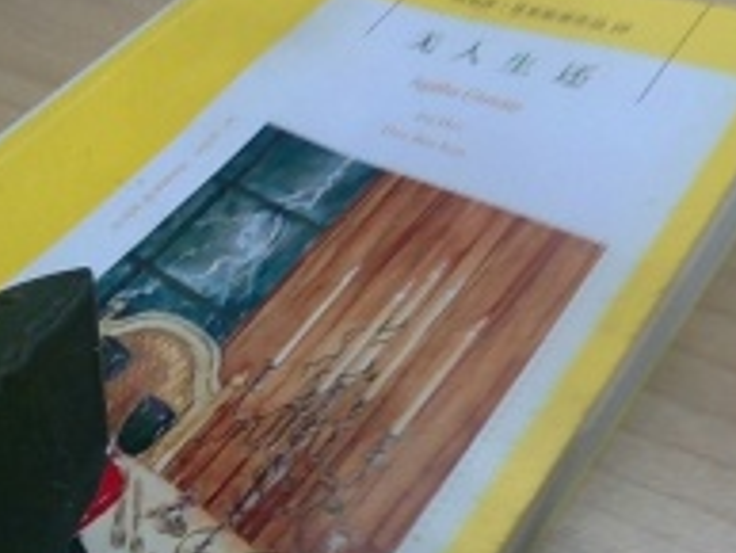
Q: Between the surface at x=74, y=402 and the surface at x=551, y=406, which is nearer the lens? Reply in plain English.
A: From the camera's viewpoint, the closer of the surface at x=551, y=406 and the surface at x=74, y=402 is the surface at x=74, y=402.
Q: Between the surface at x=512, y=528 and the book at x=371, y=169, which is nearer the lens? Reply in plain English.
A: From the camera's viewpoint, the closer of the book at x=371, y=169 and the surface at x=512, y=528 is the surface at x=512, y=528.
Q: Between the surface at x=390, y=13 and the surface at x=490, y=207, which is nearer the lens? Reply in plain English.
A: From the camera's viewpoint, the closer of the surface at x=490, y=207 and the surface at x=390, y=13 is the surface at x=490, y=207.
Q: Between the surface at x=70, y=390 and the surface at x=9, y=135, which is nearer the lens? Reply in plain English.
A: From the camera's viewpoint, the closer of the surface at x=9, y=135 and the surface at x=70, y=390 is the surface at x=70, y=390.
